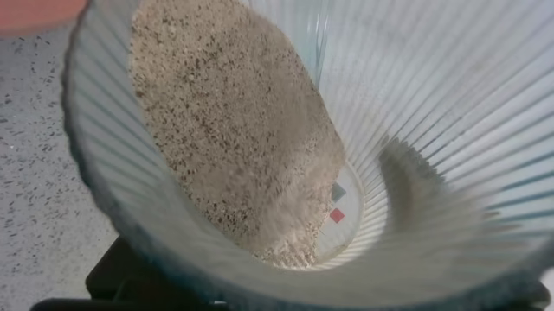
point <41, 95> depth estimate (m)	0.16
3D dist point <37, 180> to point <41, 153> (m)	0.02
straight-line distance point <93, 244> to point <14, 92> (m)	0.20
